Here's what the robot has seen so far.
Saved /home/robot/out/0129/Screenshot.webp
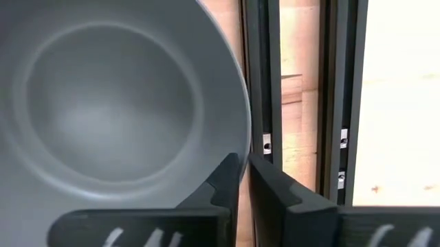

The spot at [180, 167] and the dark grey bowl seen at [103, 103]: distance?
They're about 6.5cm apart.
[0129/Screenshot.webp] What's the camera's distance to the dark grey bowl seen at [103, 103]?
About 14.3cm.
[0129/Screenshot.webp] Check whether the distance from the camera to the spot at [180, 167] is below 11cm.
Nope.
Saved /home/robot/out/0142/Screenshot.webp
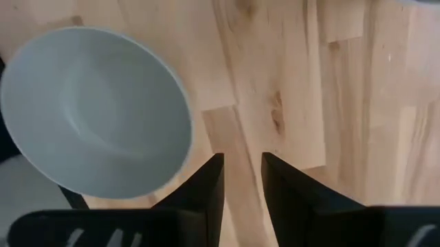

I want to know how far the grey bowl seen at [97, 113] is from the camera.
About 24.3cm from the camera.
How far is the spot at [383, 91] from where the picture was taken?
Estimated at 23.7cm.
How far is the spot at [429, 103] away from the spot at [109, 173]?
My estimate is 36.1cm.
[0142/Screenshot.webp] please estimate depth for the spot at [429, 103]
24.2cm or so.
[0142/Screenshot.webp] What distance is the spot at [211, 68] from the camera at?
About 22.7cm from the camera.
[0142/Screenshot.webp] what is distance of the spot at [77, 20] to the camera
I'd estimate 20.9cm.
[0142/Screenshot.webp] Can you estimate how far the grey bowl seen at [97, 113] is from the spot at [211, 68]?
Estimated: 13.5cm.
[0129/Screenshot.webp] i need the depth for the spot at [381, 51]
Estimated at 16.1cm.
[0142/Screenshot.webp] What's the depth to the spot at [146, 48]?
The depth is 22.0cm.
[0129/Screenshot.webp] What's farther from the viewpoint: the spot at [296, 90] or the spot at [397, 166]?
Looks like the spot at [397, 166].
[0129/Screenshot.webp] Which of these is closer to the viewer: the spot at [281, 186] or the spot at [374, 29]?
The nearer one is the spot at [281, 186].
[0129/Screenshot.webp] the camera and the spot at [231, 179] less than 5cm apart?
Nope.
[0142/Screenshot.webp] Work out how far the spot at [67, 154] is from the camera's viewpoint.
Close to 22.4cm.
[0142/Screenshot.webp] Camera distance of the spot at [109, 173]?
I'd estimate 24.7cm.
